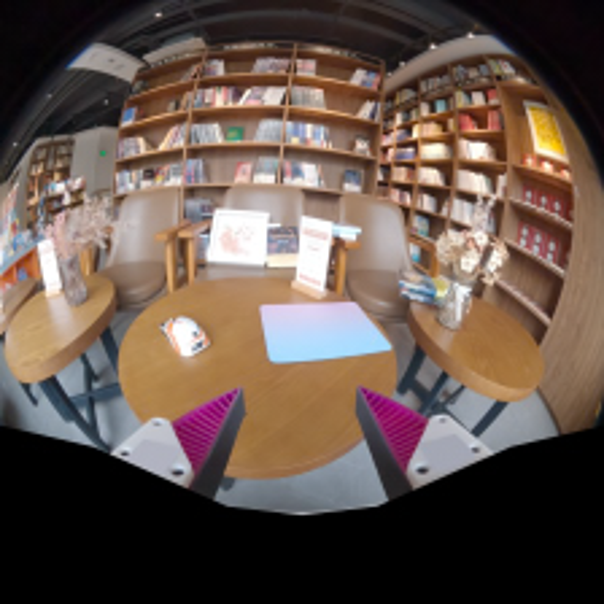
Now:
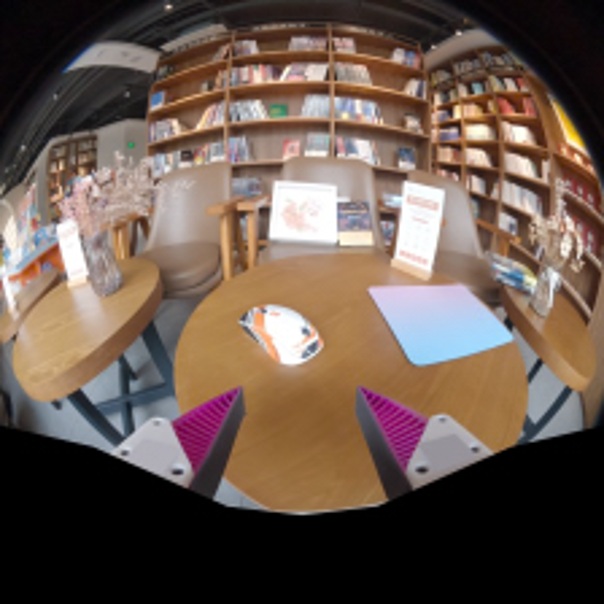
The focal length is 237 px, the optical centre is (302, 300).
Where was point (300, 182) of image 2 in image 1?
[237, 209]
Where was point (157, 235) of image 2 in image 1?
[116, 254]
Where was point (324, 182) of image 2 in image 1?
[259, 209]
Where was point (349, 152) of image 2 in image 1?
[295, 176]
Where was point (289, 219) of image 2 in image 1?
[226, 244]
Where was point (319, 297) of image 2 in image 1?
[220, 312]
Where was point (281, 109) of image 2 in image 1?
[238, 132]
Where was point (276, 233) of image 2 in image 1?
[214, 256]
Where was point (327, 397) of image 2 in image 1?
[203, 377]
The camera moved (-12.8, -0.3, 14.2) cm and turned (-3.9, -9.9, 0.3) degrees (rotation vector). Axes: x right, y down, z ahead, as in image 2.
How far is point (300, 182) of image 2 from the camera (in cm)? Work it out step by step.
Same point in image 1: (237, 209)
Lens distortion: too large to triangulate
Depth by eye ~ 100.2 cm
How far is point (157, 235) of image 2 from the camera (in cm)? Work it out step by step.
Same point in image 1: (116, 254)
Lens distortion: too large to triangulate
Depth by eye ~ 102.7 cm
